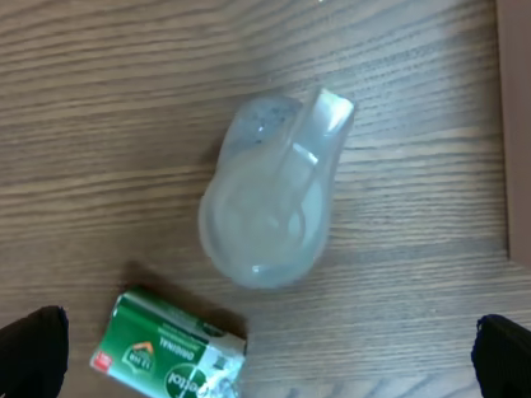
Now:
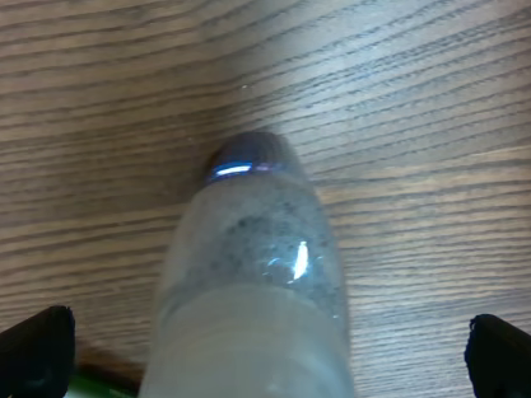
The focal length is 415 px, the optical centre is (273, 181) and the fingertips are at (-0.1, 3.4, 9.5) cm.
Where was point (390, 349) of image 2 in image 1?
[372, 282]
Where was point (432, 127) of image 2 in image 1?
[400, 112]
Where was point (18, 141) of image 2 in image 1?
[112, 113]
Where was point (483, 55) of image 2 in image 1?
[434, 63]
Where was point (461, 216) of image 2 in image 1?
[423, 178]
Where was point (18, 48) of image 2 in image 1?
[119, 50]
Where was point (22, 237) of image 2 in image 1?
[105, 181]
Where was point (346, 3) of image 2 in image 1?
[340, 26]
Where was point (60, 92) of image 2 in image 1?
[144, 80]
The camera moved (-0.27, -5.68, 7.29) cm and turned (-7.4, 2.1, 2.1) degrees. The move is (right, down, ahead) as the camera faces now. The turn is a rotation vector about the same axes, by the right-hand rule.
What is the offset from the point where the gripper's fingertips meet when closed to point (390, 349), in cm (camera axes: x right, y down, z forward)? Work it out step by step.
In image 1: (372, 282)
Lens distortion: small
With the camera's turn undone = (372, 282) rotated by (7.4, -2.1, -2.1) degrees = (357, 223)
Shift in y = 223 - 349 = -126 px
Pixels from centre = 223 - 181 = 42 px
Depth = (focal length × move down - pixels from centre × move ahead) / shift = (415 × (-5.68) - 42 × 7.29) / (-126) = (-2357.2 - 306.18) / (-126) = -2663.38 / (-126) = 21.1 cm
Right of the camera = (x - centre x) × depth / focal length = (390 - 273) × 21.1 / 415 = 5.9 cm
Down from the camera = (y - centre y) × depth / focal length = (349 - 181) × 21.1 / 415 = 8.5 cm
From the fingertips = (right, down, depth) - fingertips = (5.9, 8.5, 21.1) - (-0.1, 3.4, 9.5) = (6.0, 5.1, 11.6) cm
Between the fingers? no
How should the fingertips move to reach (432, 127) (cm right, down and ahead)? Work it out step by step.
In image 1: (400, 112)
Lens distortion: small
With the camera's turn undone = (400, 112) rotated by (7.4, -2.1, -2.1) degrees = (384, 52)
Shift in y = 52 - 127 = -75 px
Pixels from centre = 52 - 181 = -129 px
Depth = (focal length × move down - pixels from centre × move ahead) / shift = (415 × (-5.68) - (-129) × 7.29) / (-75) = (-2357.2 - (-940.41)) / (-75) = -1416.79 / (-75) = 18.9 cm
Right of the camera = (x - centre x) × depth / focal length = (432 - 273) × 18.9 / 415 = 7.2 cm
Down from the camera = (y - centre y) × depth / focal length = (127 - 181) × 18.9 / 415 = -2.5 cm
From the fingertips = (right, down, depth) - fingertips = (7.2, -2.5, 18.9) - (-0.1, 3.4, 9.5) = (7.3, -5.9, 9.4) cm
Between the fingers? no
